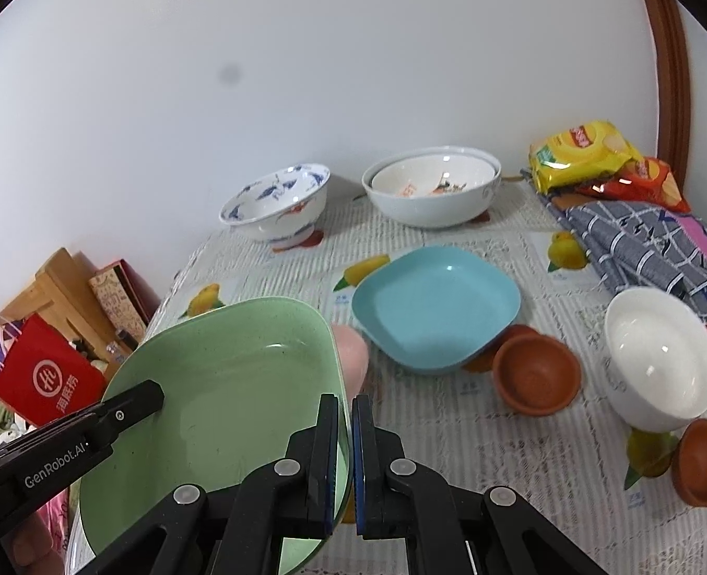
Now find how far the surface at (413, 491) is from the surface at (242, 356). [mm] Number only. 138
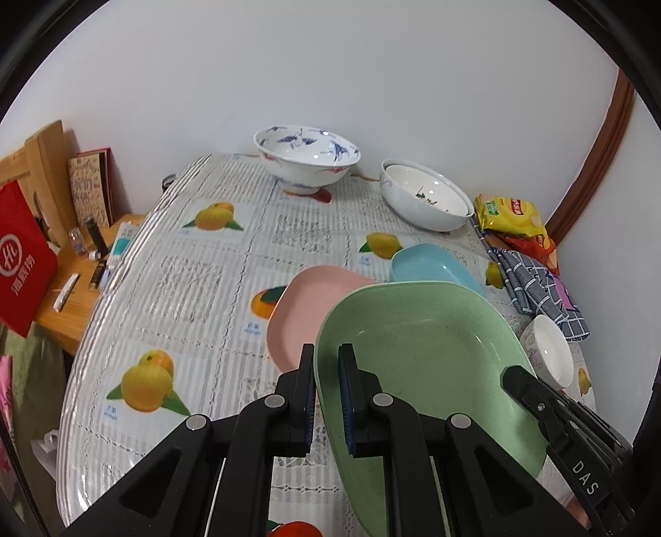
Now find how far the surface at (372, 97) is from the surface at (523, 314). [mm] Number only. 496
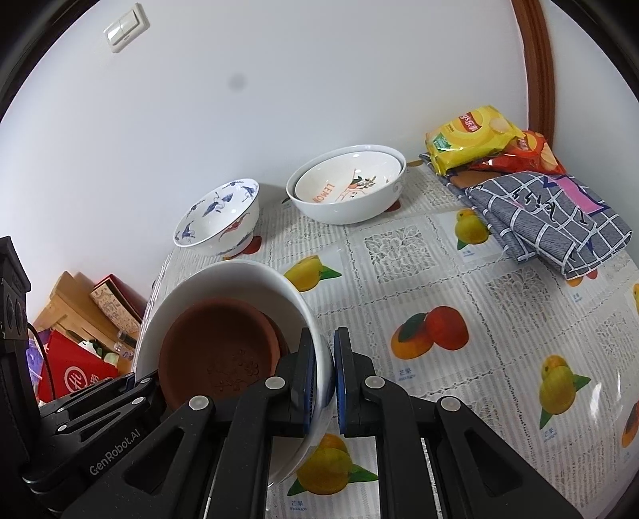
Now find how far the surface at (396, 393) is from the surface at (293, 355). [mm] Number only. 44
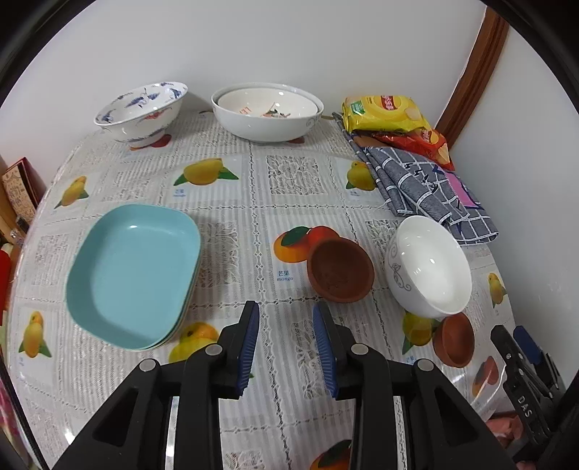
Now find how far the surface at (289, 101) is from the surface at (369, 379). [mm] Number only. 469
